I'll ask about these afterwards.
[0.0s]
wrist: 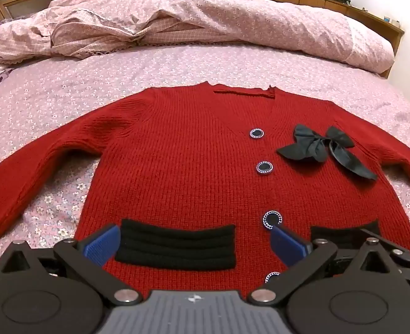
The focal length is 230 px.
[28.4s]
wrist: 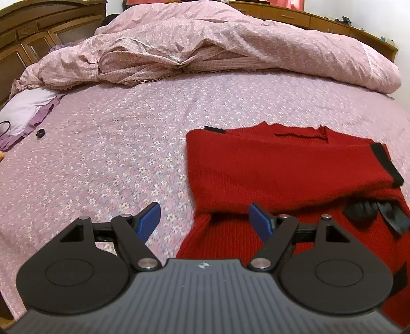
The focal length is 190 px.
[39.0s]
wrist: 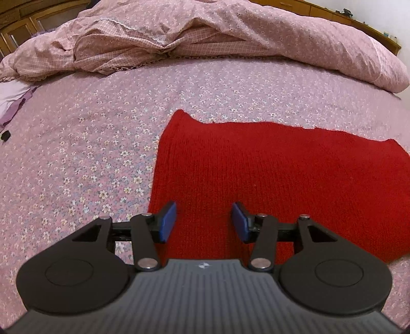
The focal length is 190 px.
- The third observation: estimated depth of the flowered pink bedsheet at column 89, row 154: 25.0cm
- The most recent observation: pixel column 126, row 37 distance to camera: 39.0cm
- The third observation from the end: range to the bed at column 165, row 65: 54.2cm
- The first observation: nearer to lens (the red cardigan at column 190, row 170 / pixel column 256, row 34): the red cardigan at column 190, row 170
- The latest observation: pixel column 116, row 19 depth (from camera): 39.1cm
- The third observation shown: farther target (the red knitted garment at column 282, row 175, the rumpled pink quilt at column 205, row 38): the rumpled pink quilt
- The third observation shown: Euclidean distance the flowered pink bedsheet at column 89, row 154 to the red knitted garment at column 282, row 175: 26.0cm
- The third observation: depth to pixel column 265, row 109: 33.3cm
